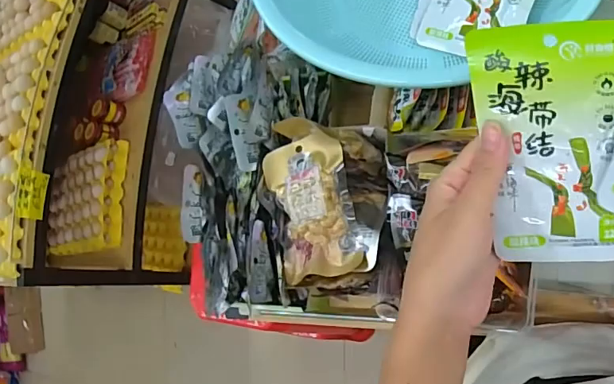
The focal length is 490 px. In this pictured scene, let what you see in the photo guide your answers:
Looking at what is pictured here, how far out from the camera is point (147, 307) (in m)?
2.05

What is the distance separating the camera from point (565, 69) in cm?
24.8

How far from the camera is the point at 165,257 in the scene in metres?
1.76

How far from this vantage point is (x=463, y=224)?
27.2 cm

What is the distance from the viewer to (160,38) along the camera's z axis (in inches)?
58.00

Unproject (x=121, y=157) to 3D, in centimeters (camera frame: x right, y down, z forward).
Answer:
(-57.6, -12.8, 142.5)

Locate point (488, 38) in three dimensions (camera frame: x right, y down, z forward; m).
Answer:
(0.096, -0.092, 0.262)

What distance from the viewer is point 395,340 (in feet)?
0.98

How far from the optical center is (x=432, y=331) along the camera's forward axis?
0.28 metres

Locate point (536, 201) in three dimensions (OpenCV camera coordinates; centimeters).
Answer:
(14.0, 0.3, 28.0)

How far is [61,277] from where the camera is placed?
1539mm

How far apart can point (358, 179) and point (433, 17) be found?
0.19 m

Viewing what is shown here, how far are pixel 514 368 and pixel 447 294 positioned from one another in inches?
8.00

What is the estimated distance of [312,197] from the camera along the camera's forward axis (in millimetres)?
473
